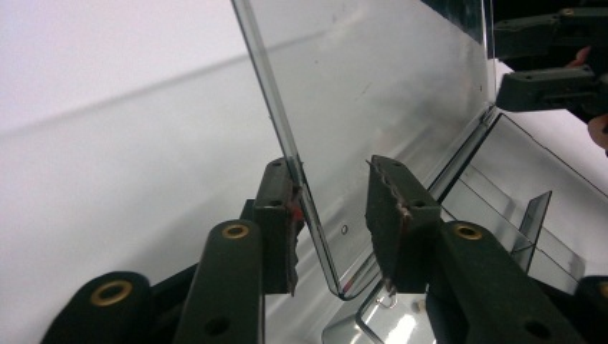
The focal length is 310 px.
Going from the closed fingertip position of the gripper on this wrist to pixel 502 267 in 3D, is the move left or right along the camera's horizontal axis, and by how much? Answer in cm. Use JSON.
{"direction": "right", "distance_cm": 2.6}

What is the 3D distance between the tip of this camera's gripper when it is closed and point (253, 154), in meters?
0.07

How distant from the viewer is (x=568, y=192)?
221 millimetres

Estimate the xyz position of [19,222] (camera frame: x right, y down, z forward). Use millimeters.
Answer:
(-110, 20, 120)

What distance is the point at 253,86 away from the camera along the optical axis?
0.672ft

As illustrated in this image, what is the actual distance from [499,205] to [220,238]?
22.0cm

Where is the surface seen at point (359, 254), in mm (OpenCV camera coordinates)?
(21, 31, 117)

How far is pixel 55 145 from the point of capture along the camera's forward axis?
0.14 meters

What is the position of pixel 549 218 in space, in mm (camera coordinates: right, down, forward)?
(184, 35, 229)

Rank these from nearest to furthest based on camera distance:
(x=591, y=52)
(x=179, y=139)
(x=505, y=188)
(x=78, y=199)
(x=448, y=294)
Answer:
(x=448, y=294) → (x=78, y=199) → (x=179, y=139) → (x=591, y=52) → (x=505, y=188)

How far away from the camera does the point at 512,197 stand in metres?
0.23

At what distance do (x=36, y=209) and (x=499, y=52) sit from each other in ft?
0.89

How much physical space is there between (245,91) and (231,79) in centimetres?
1.3

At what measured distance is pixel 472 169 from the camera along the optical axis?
23.0cm

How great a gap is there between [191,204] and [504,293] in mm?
129

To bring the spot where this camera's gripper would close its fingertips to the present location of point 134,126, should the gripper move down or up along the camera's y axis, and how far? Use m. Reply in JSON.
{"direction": "up", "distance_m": 0.030}

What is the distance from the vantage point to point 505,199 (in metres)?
0.22

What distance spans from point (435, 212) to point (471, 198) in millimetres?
167

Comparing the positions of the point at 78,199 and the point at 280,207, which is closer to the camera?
the point at 280,207

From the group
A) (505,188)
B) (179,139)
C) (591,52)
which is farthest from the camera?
(505,188)

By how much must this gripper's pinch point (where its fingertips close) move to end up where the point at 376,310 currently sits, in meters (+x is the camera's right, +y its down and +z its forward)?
(0.024, 0.059, 0.034)

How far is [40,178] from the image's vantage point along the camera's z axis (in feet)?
0.43

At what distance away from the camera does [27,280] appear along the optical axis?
111mm

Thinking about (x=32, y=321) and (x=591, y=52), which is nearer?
(x=32, y=321)

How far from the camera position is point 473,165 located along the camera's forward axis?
0.756ft

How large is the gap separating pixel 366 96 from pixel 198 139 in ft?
0.31

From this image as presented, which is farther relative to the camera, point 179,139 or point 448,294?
point 179,139
